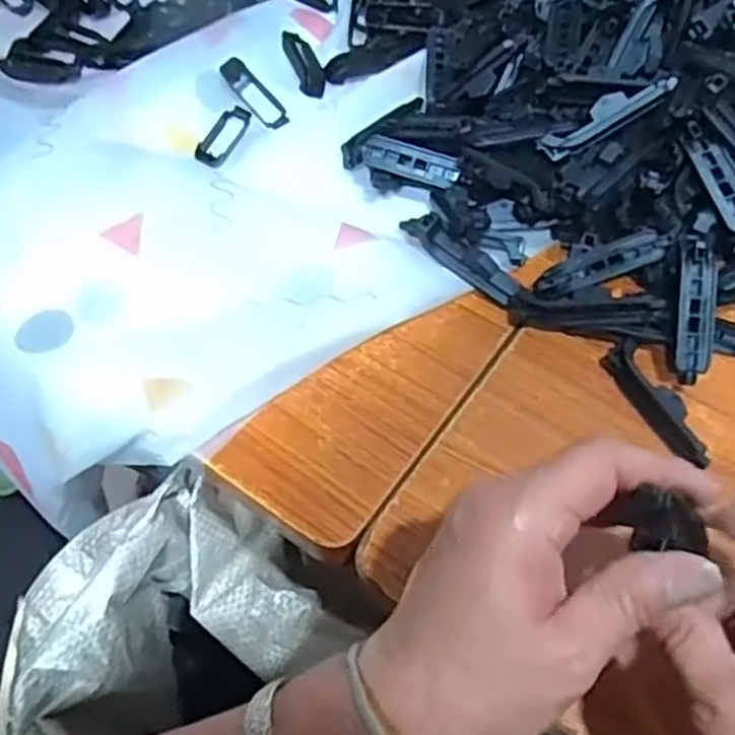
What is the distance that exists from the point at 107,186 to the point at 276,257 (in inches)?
4.36

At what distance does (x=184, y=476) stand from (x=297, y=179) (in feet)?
0.648

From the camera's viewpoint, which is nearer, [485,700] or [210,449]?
[485,700]

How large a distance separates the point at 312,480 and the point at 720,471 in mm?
205

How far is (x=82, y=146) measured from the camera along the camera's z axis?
45.6 centimetres

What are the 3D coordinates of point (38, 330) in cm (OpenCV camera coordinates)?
(-18.5, -2.1, 43.0)

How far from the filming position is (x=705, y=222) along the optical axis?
40.9cm

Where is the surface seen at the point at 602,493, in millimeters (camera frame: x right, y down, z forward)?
(78, 42, 254)

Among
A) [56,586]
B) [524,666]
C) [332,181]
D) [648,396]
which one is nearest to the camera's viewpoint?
[524,666]

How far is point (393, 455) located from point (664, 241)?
185mm

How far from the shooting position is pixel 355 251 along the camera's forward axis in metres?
0.436

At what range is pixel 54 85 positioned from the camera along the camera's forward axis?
0.536m

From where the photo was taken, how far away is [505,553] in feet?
0.797

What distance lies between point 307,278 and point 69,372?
0.456 ft

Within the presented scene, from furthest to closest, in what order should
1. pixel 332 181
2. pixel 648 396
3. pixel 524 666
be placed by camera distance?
pixel 332 181
pixel 648 396
pixel 524 666

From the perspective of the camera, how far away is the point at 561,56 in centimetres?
42.3

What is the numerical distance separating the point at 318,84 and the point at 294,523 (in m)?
0.303

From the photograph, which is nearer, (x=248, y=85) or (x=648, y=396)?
(x=648, y=396)

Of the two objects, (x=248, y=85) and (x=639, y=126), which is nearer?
(x=639, y=126)

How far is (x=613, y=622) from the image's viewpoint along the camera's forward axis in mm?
247

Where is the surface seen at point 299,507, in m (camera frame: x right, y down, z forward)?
(-0.034, 0.070, 0.382)

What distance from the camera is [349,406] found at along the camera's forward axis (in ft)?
1.352

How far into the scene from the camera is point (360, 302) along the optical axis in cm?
42.4
